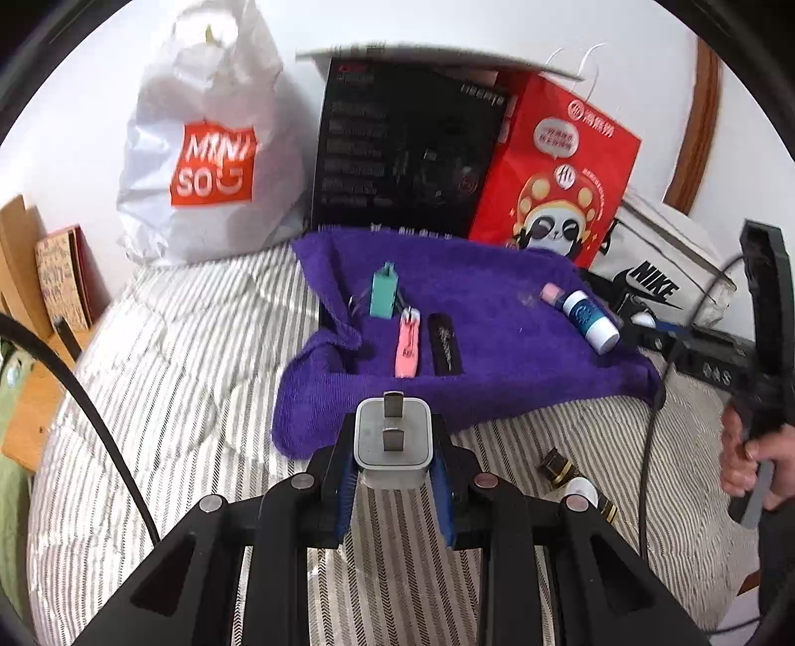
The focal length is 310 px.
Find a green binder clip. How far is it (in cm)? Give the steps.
Position in the image: (384, 291)
Edges: (381, 317), (387, 262)
Size in pixels = sqrt((387 - 381)^2 + (317 - 262)^2) = 55 px
Actual size ≈ 4.8 cm
Distance from the camera = focal length * actual size / size in pixels = 310 * 4.8 / 55 = 27.1 cm
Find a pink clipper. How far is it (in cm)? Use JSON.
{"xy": [408, 343], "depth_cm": 23.3}
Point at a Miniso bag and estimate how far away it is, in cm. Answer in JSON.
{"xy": [209, 164], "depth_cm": 20.2}
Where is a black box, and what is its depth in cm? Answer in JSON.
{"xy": [403, 149], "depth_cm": 29.4}
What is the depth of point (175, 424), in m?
0.17
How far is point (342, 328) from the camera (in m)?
0.21
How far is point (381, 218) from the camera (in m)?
0.35
